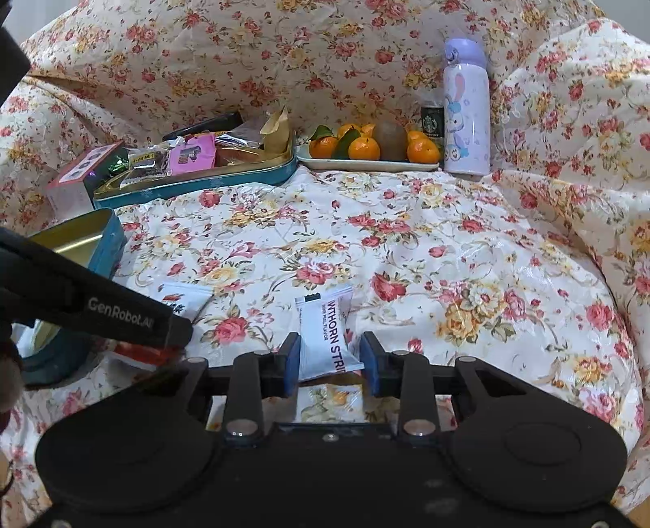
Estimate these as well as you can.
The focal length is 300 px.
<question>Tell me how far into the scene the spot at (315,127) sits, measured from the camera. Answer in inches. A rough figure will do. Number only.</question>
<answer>19</answer>
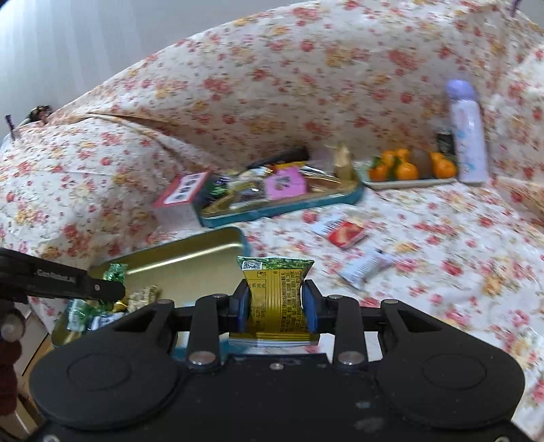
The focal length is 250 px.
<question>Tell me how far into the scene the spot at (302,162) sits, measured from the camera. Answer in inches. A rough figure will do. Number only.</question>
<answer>21</answer>
